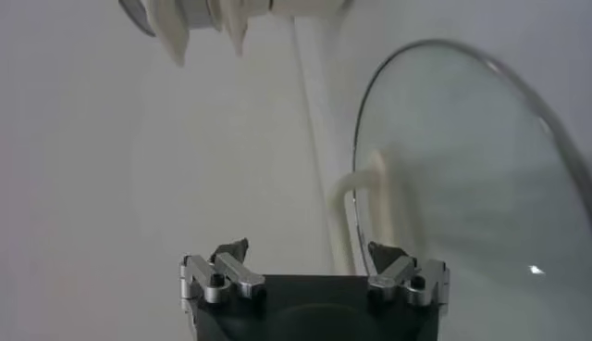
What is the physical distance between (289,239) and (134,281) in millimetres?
294

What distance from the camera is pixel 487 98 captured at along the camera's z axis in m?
0.182

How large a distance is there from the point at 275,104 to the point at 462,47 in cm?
47.7

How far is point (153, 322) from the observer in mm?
544

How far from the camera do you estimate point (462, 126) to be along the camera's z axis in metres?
0.205

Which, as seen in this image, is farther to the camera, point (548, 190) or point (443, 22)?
point (443, 22)

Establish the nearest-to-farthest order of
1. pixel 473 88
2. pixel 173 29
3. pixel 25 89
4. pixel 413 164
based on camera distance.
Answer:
pixel 473 88 → pixel 173 29 → pixel 413 164 → pixel 25 89

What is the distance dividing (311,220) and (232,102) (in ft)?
0.947

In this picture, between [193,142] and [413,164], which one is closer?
[413,164]

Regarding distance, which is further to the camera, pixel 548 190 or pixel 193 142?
pixel 193 142

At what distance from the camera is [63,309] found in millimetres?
532

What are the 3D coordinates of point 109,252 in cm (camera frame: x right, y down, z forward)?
(-34.2, 14.1, 55.5)

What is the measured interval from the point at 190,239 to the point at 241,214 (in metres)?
0.106

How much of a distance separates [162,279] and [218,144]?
10.79 inches

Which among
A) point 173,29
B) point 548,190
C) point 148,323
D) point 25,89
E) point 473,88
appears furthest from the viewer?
point 25,89

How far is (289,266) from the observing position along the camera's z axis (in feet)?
1.922

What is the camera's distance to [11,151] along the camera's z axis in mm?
567

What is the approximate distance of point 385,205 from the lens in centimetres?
33.3

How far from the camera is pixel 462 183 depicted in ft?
0.704

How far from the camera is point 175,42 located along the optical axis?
0.256 metres

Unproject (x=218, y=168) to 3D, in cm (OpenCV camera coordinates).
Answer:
(-15.3, -1.4, 60.3)

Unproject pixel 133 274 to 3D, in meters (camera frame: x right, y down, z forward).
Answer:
(-0.297, 0.181, 0.553)

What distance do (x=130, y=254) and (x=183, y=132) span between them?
249 mm
